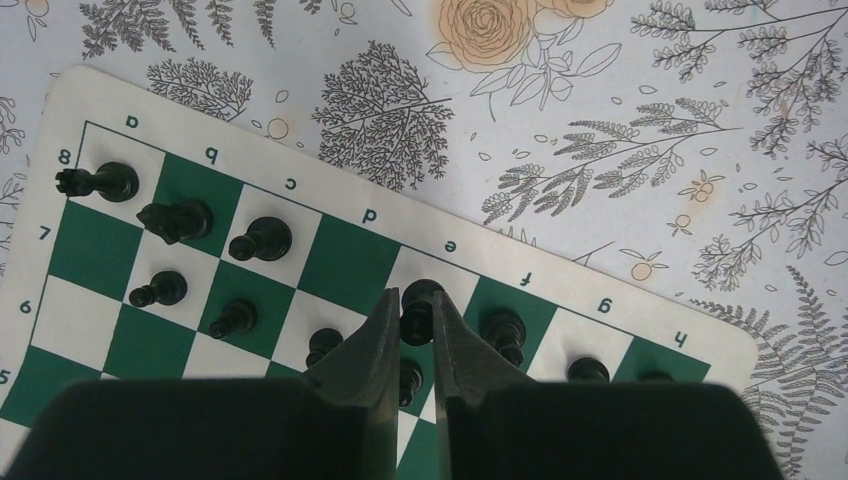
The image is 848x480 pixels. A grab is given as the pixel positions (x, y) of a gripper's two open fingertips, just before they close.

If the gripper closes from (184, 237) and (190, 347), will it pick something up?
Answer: No

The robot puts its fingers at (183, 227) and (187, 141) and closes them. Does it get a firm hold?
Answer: No

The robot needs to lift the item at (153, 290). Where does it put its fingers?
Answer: [[138, 315], [189, 259]]

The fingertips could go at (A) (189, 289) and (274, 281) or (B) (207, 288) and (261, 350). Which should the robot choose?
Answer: B

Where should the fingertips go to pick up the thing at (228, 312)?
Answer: [[213, 286], [259, 350]]

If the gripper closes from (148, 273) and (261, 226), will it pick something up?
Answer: No

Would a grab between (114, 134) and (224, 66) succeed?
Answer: No

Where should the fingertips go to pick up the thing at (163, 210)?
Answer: [[165, 261], [211, 179]]

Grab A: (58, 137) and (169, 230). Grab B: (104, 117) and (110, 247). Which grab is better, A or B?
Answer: B

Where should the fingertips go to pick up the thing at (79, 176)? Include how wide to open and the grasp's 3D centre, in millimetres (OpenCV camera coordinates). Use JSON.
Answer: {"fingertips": [[101, 139], [117, 226]], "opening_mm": 38, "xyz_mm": [-137, -26, 184]}

